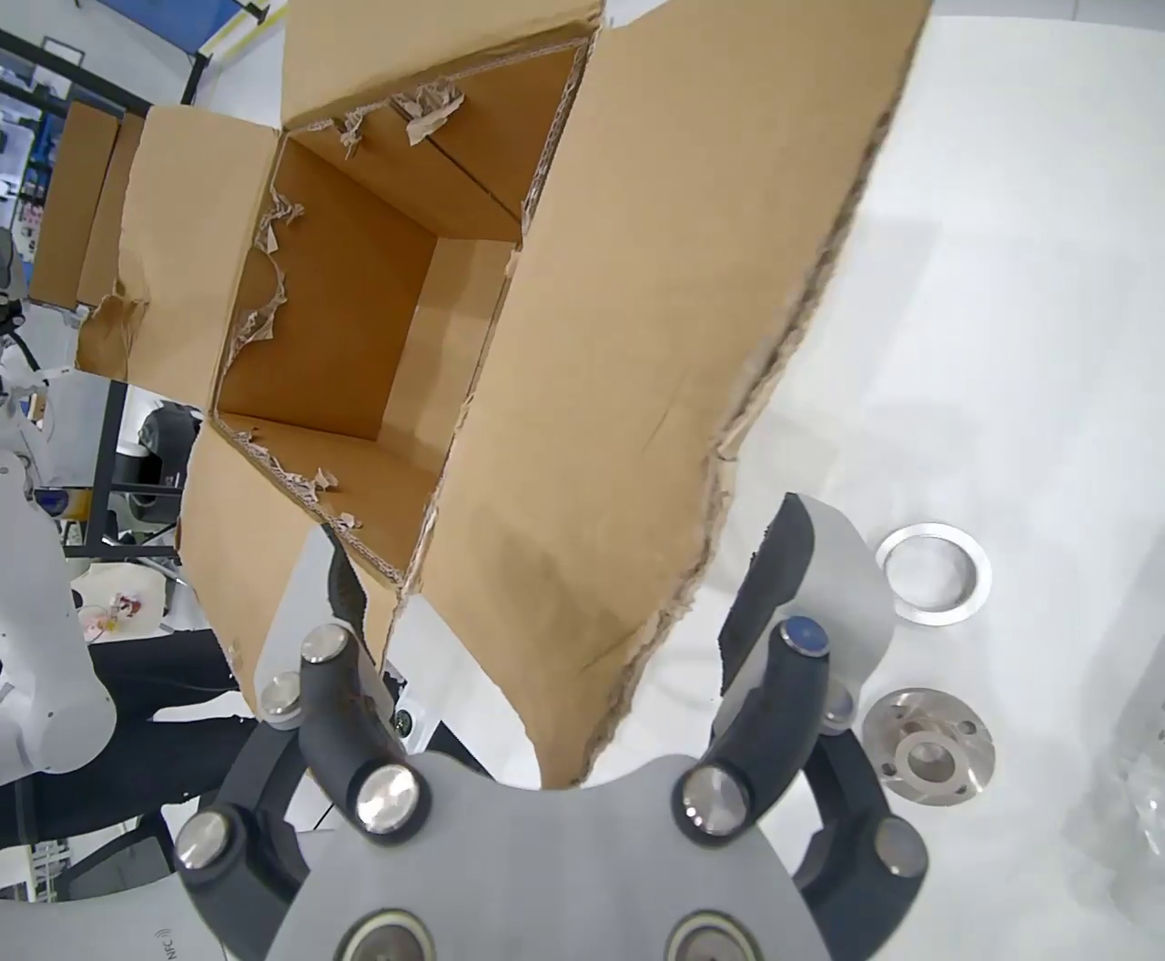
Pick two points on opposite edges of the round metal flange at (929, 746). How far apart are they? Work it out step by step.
Physical size ~ 5.7 cm
Opposite edges: (900, 690), (959, 802)
Apparent size = sqrt((959 - 900)**2 + (802 - 690)**2) = 127 px
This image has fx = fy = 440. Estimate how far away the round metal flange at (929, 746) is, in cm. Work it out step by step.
Depth = focal length * physical size / apparent size = 440 * 5.7 / 127 = 19.7 cm
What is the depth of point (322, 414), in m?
0.415
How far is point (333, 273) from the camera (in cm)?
37.9
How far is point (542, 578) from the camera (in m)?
0.139
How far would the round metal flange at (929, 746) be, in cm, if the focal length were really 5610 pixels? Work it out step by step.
Depth = focal length * physical size / apparent size = 5610 * 5.7 / 127 = 251.8 cm
